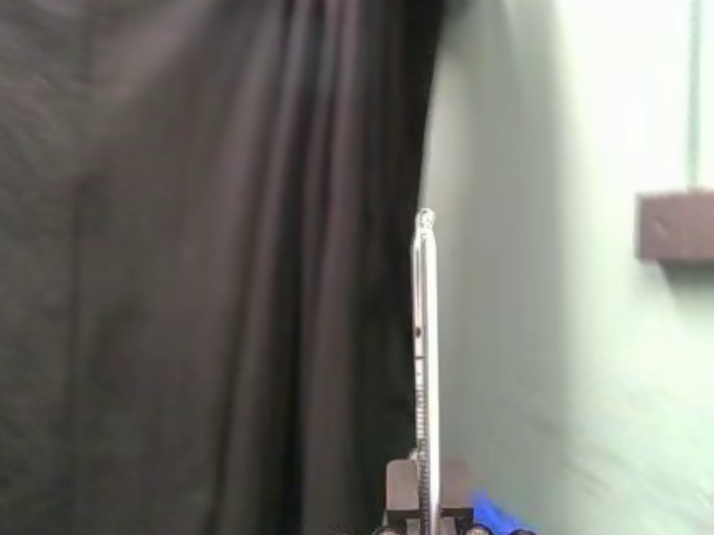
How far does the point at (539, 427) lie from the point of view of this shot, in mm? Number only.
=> 1083
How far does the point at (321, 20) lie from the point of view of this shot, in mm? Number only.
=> 1210
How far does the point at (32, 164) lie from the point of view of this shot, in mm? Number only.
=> 1300
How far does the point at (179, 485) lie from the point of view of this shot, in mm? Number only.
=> 1260
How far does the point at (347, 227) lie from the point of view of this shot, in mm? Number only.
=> 1056
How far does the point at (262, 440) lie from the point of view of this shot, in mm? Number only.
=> 1146
